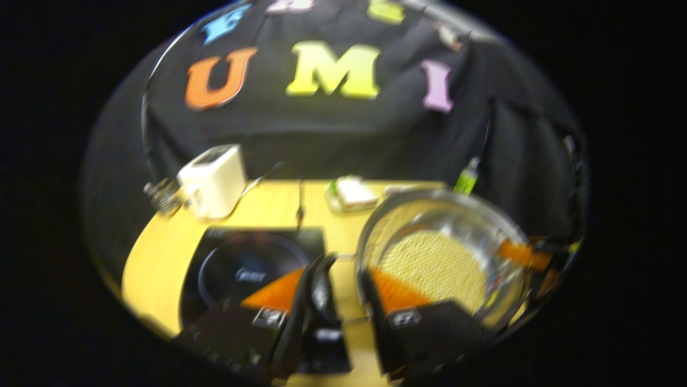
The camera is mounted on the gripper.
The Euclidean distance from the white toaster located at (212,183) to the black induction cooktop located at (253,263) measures 24.7cm.
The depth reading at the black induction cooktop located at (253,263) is 25.2cm.
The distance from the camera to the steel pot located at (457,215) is 23.5cm.
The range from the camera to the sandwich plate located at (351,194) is 52.1cm.
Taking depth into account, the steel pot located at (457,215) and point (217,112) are 85.2cm apart.
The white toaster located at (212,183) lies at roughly 33.2cm from the camera.
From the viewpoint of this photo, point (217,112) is 48.2cm away.
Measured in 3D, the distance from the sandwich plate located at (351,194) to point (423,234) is 30.1cm.
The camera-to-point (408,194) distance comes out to 22.6cm.
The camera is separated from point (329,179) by 76.6cm.
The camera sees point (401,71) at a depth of 54.5cm.
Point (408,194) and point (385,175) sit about 61.0cm from each other.
